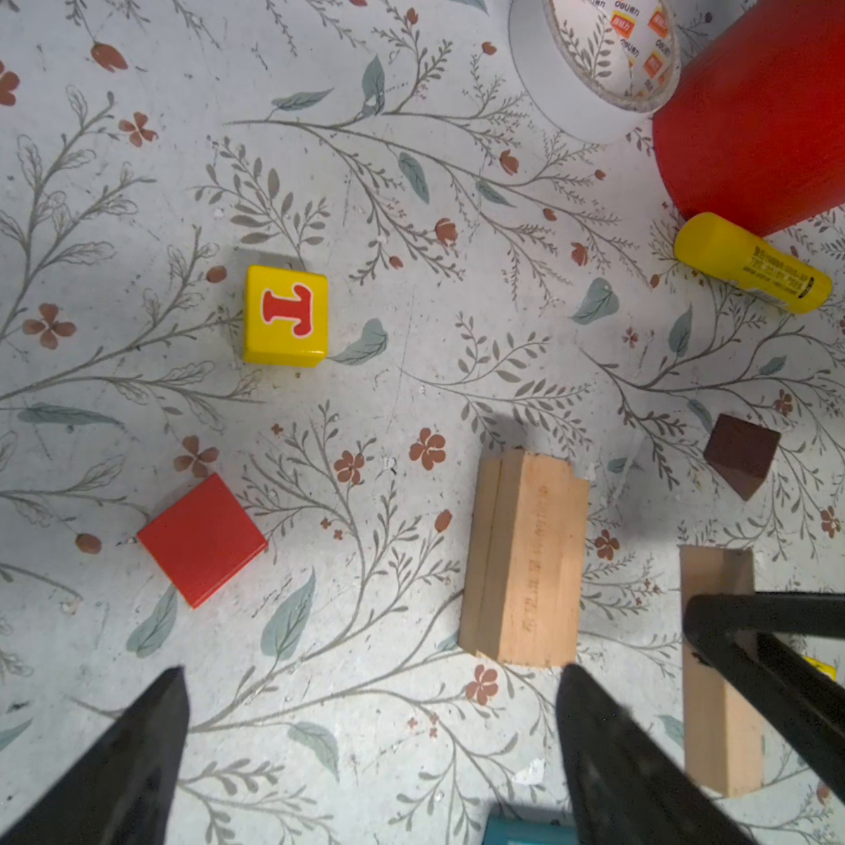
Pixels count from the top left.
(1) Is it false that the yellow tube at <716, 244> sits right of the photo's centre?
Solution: no
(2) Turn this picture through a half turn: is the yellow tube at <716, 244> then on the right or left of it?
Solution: left
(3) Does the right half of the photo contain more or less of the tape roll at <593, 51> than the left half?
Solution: more
